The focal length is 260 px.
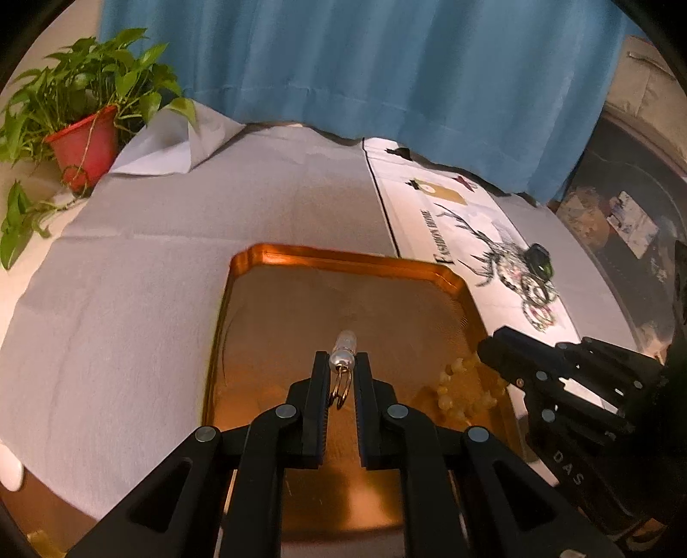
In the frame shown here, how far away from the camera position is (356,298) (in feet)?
0.847

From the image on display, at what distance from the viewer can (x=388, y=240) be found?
1.089 ft

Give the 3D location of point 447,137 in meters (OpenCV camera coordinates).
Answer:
(0.228, -0.333, 0.471)

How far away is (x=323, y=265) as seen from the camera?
0.900ft

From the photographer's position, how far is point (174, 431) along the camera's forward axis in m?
0.144

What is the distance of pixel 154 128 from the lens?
0.304 meters

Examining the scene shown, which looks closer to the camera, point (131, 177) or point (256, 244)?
point (256, 244)

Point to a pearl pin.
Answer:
[344, 344]

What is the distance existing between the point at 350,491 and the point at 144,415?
16.2cm

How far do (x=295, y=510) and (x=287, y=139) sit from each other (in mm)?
605

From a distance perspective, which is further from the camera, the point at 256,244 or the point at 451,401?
the point at 256,244

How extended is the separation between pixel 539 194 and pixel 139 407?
37.31 inches

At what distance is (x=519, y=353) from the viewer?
0.123 m

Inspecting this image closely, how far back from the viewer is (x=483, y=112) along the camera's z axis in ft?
1.386

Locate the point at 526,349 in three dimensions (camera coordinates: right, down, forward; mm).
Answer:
(108, 34, 125)

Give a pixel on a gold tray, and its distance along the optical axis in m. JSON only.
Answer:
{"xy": [344, 258], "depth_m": 0.276}

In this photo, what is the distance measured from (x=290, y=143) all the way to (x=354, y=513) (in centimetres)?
59.2

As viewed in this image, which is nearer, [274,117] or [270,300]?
[270,300]

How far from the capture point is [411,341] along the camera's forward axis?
239mm
